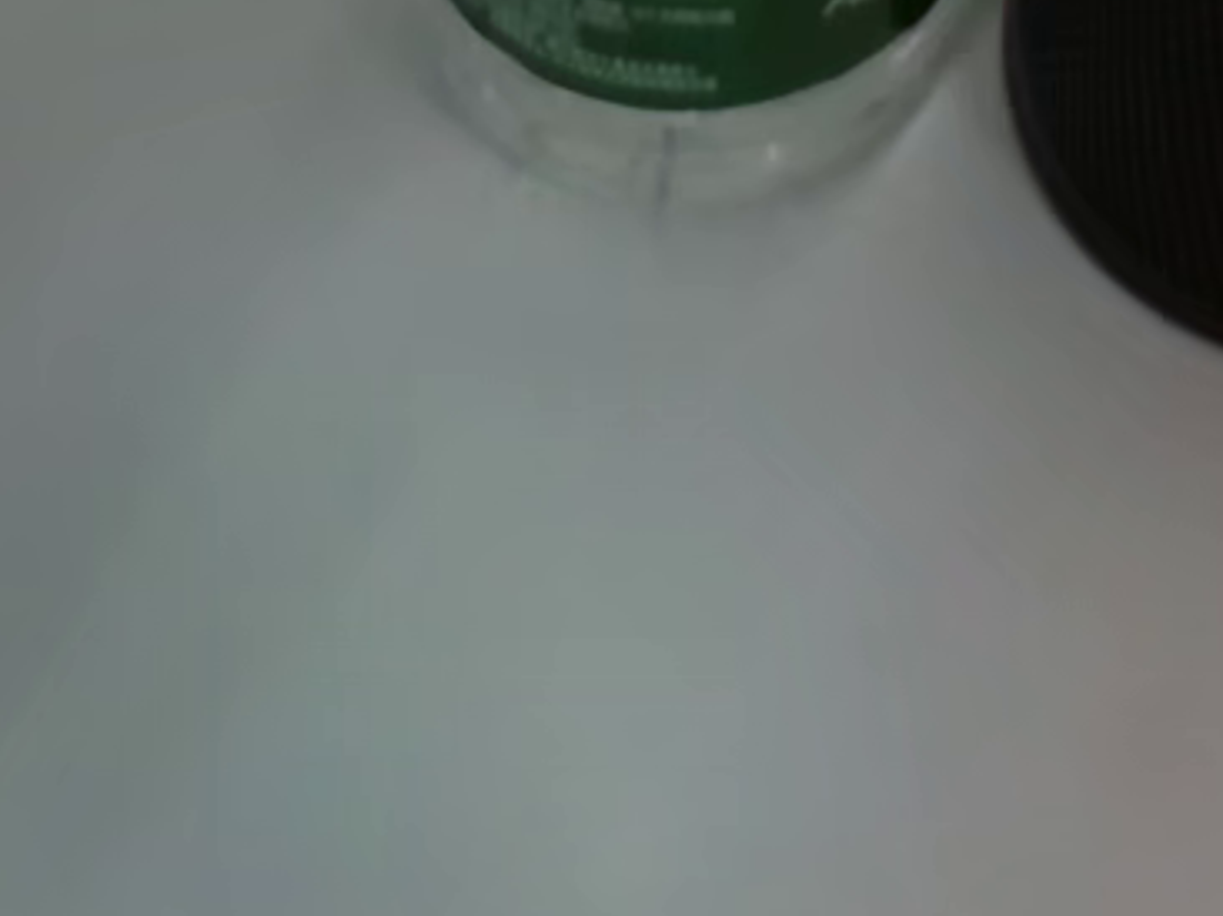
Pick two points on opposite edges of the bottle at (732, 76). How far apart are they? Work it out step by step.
True size: about 5.2 cm
Edges: (442, 76), (933, 76)
Apparent size = 933 - 442 = 491 px
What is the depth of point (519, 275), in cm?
22.5
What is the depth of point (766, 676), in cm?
21.3
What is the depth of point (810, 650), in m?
0.214
